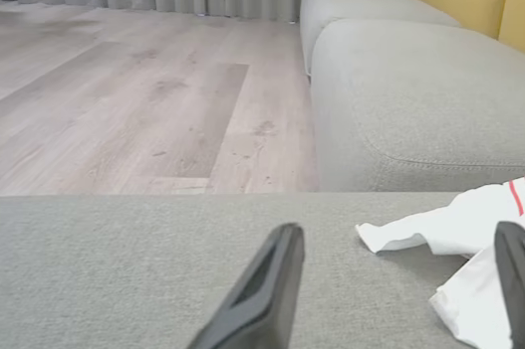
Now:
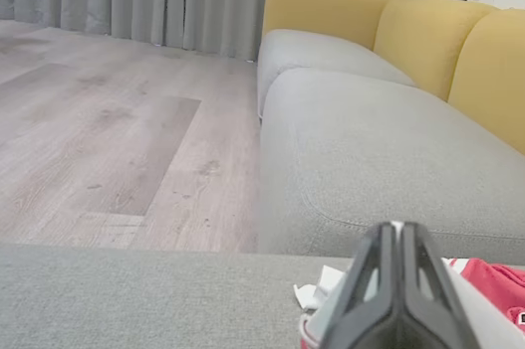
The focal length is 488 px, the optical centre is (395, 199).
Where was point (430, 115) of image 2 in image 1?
[483, 53]
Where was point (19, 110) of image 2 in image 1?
[81, 88]
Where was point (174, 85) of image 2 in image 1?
[222, 51]
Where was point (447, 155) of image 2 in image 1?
[507, 89]
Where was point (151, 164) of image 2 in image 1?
[209, 129]
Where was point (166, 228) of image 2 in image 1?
[230, 187]
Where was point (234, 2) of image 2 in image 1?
out of view
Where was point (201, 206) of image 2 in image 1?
[261, 165]
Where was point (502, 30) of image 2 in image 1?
out of view
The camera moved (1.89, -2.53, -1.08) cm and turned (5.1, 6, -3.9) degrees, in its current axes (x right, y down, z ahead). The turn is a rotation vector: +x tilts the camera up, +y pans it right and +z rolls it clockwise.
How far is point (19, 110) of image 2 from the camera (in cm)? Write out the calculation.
Same point in image 1: (81, 88)
Lens distortion: too large to triangulate
Depth by eye ~ 162.2 cm
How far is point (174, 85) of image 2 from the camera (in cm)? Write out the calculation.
Same point in image 1: (222, 51)
Lens distortion: small
With the camera's turn undone = (222, 51) rotated by (-5.1, -6, 3.9) degrees = (177, 79)
Disparity in y = 79 - 85 = -6 px, too small to triangulate
Depth by eye ~ 234.1 cm
